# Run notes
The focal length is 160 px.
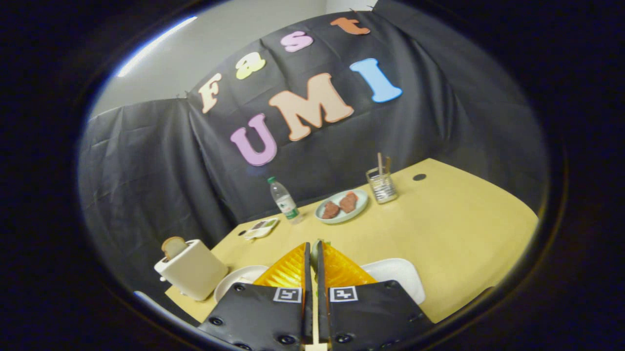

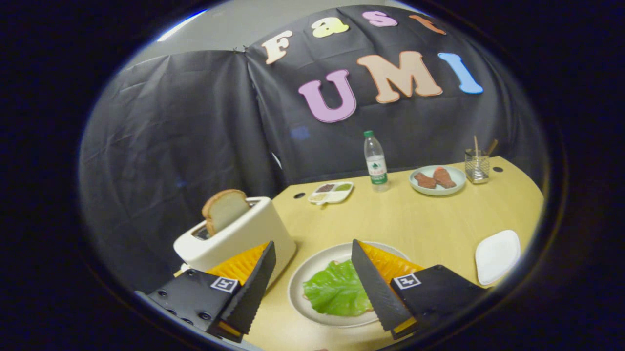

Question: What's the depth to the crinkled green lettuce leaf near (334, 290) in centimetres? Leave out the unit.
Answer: 20.3

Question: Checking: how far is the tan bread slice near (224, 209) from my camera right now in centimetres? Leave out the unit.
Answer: 23.4

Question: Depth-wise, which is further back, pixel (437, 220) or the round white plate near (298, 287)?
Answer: pixel (437, 220)

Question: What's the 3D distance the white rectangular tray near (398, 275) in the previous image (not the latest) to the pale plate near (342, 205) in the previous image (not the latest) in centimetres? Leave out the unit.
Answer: 41.5

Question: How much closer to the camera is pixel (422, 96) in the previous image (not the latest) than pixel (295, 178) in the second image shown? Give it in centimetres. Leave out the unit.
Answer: 49.0

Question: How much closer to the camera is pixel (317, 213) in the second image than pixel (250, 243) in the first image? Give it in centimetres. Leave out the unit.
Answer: 8.5

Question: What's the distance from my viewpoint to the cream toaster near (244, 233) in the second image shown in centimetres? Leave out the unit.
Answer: 23.7

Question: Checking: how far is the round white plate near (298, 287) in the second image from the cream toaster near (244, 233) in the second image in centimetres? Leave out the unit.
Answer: 15.3

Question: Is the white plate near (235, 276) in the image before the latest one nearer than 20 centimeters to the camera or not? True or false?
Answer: false

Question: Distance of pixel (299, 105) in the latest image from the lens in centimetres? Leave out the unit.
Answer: 89.0

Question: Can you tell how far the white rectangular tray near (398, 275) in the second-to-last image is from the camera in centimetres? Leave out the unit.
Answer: 21.9

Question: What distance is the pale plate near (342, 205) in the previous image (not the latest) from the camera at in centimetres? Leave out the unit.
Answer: 62.0

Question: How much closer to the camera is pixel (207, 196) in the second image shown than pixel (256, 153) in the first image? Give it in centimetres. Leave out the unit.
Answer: 30.1

